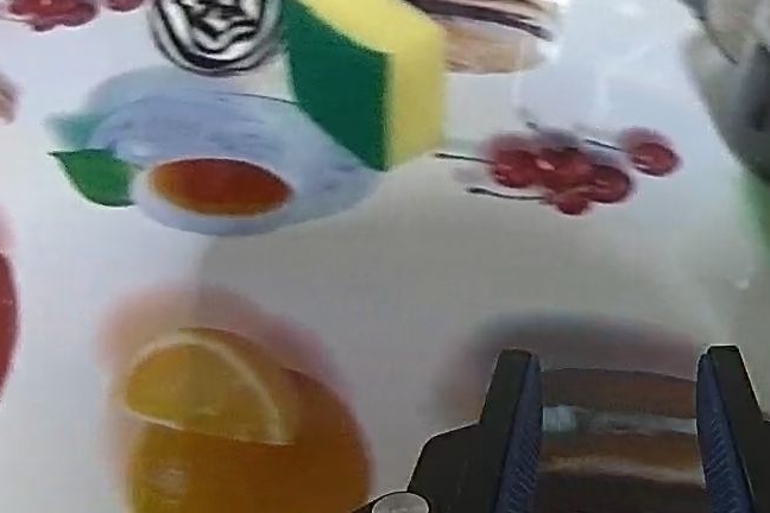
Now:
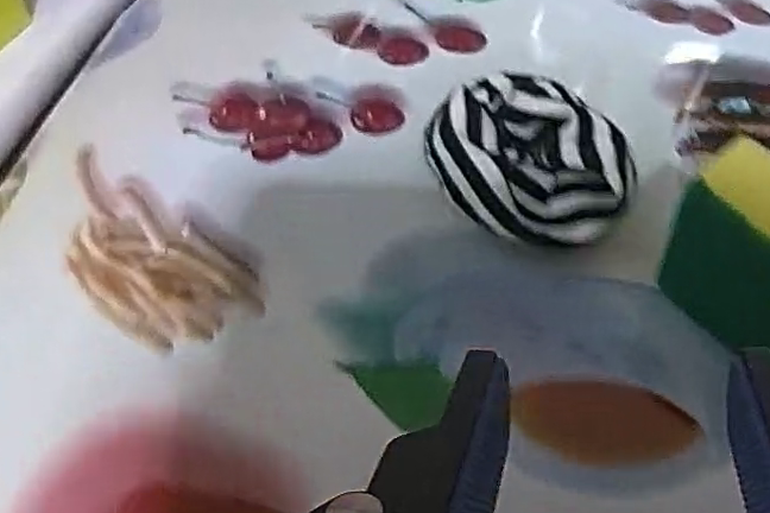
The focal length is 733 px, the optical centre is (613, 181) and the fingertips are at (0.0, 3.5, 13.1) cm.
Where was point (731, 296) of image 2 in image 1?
[324, 92]
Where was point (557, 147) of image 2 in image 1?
out of view
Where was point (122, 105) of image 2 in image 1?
out of view
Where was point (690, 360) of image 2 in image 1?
[302, 147]
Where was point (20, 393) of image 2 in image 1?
out of view
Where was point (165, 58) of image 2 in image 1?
out of view
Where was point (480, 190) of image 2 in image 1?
[172, 34]
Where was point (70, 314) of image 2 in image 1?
out of view
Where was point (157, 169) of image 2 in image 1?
out of view
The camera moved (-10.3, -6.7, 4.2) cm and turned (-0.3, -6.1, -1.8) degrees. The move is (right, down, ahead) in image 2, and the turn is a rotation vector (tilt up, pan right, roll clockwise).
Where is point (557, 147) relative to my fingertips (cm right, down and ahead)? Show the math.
Same point in image 1: out of view, so can't triangulate
Estimated depth ~ 21.4 cm
Right of the camera = (x - centre x) * depth / focal length = (557 - 613) * 21.4 / 733 = -1.6 cm
Down from the camera = (y - centre y) * depth / focal length = (147 - 181) * 21.4 / 733 = -1.0 cm
From the fingertips = (right, down, depth) - fingertips = (-1.6, -1.0, 21.4) - (0.0, 3.5, 13.1) = (-1.6, -4.5, 8.3) cm
Between the fingers? no
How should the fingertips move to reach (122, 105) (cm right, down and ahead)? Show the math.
Same point in image 1: out of view, so can't triangulate
Estimated depth ~ 22.4 cm
Right of the camera ~ -18.0 cm
Down from the camera ~ -2.8 cm
From the fingertips = (right, down, depth) - fingertips = (-18.0, -2.8, 22.4) - (0.0, 3.5, 13.1) = (-18.0, -6.3, 9.3) cm
Between the fingers? no
